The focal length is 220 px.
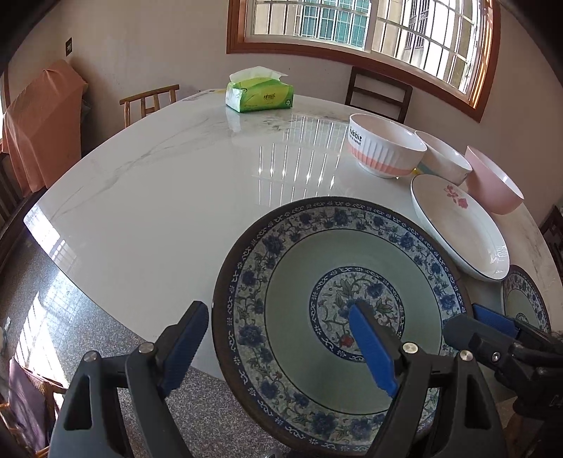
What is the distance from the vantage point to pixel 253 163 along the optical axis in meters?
0.256

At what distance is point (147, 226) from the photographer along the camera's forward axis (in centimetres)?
18.0

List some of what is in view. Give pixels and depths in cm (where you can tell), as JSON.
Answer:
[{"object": "blue-and-white floral plate", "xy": [337, 317], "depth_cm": 13.5}, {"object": "cloth-covered cabinet", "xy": [42, 123]}, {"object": "marble table", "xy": [169, 197], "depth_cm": 20.8}, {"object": "green tissue pack", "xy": [258, 90], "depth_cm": 37.4}, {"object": "speckled floor", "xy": [88, 327]}]

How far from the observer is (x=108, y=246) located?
162mm

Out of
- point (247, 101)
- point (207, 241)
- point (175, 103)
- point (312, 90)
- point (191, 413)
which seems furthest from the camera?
point (312, 90)

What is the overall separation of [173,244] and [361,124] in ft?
0.968

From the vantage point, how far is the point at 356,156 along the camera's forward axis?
0.847 ft

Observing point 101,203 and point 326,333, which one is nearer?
point 326,333

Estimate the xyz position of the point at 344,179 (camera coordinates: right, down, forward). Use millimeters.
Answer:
(83, -80, 251)

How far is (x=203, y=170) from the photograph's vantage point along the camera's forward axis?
0.794ft

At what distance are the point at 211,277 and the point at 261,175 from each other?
0.138m

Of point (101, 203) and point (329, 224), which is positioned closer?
point (329, 224)

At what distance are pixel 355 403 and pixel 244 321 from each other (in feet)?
0.283

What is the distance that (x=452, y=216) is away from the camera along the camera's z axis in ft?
0.767

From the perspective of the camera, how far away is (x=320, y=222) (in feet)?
0.576

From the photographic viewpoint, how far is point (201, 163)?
0.827 feet

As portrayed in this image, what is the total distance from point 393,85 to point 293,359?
4.157 feet

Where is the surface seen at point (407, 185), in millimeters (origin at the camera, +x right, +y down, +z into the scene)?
(189, -84, 264)
